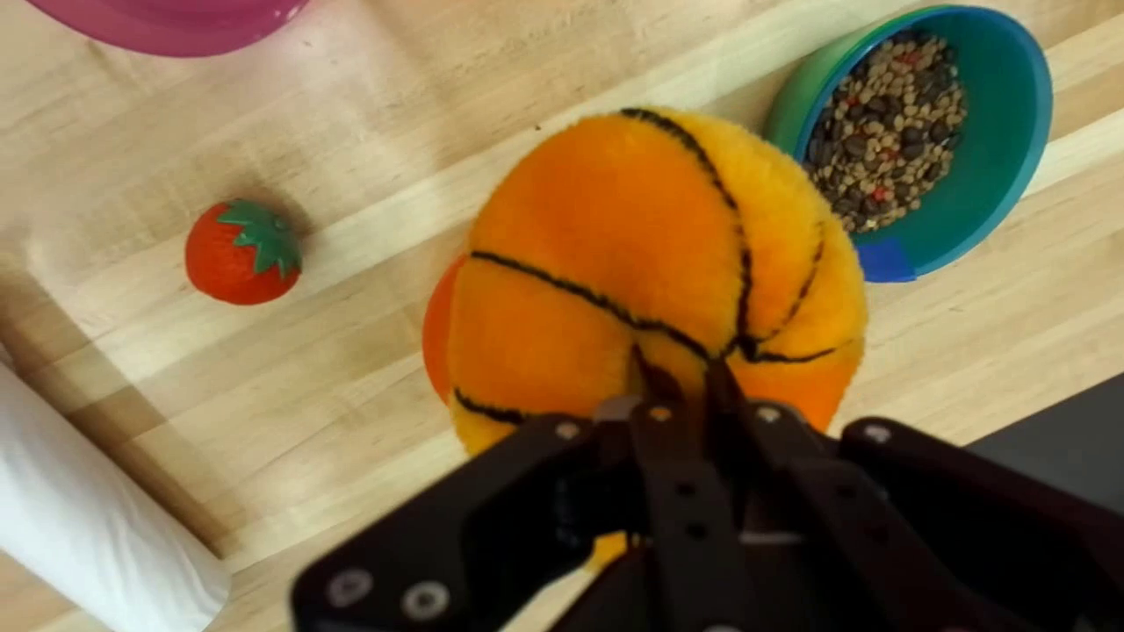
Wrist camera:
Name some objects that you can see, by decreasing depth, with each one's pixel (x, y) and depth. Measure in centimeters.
- white paper towel roll: [68, 514], 28.7 cm
- teal bowl: [1004, 75], 28.0 cm
- orange round object: [238, 252], 25.3 cm

